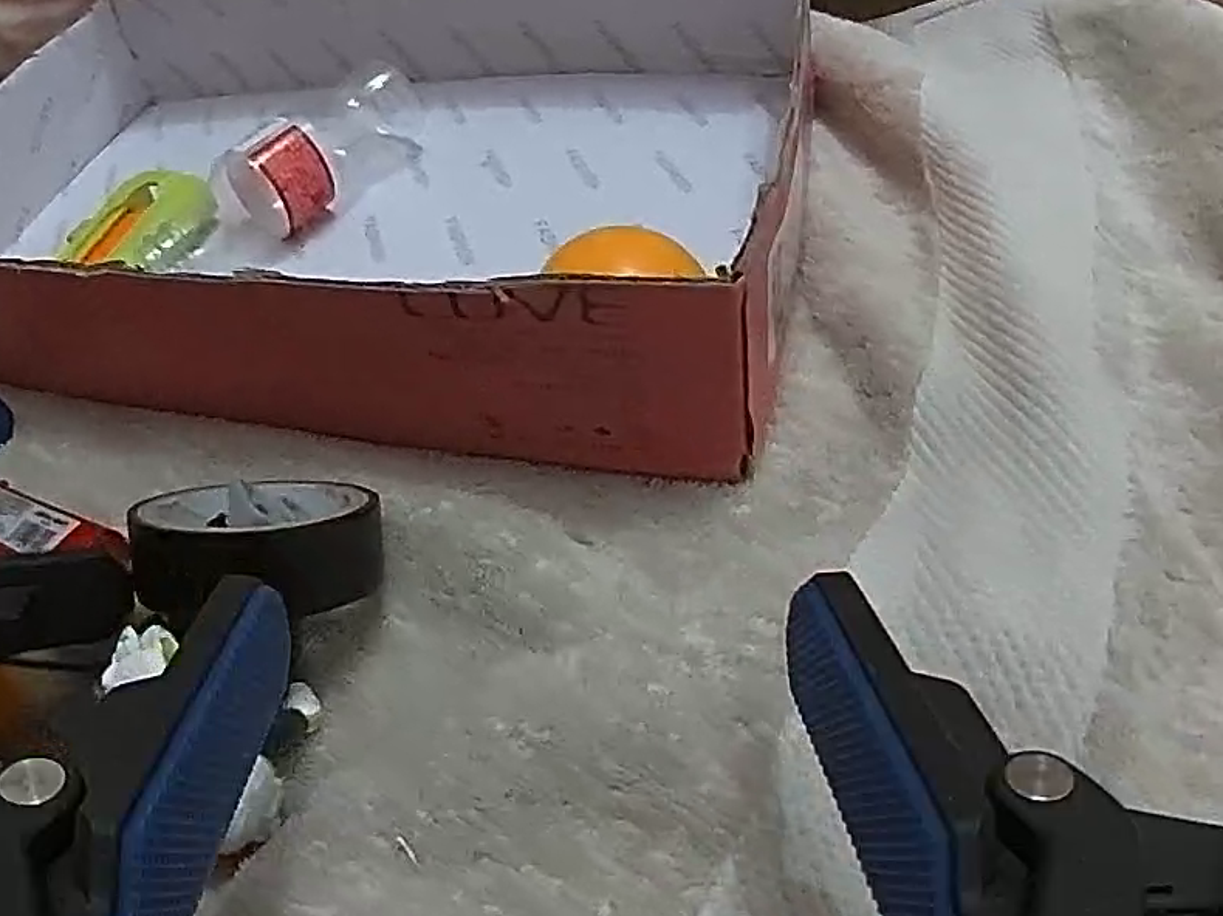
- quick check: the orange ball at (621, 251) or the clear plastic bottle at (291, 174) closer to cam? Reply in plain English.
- Of the two, the orange ball at (621, 251) and the clear plastic bottle at (291, 174), the one nearest the camera is the orange ball.
